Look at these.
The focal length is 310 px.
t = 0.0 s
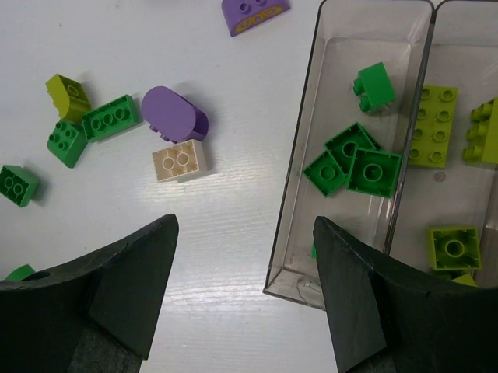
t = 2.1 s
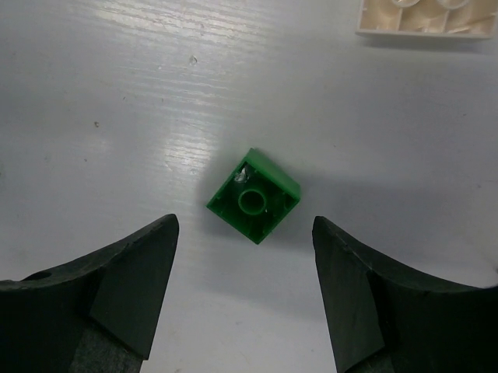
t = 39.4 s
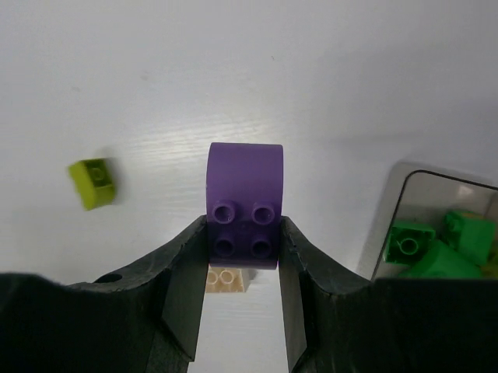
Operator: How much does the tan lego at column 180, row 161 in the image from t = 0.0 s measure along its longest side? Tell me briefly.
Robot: That's around 50 mm.
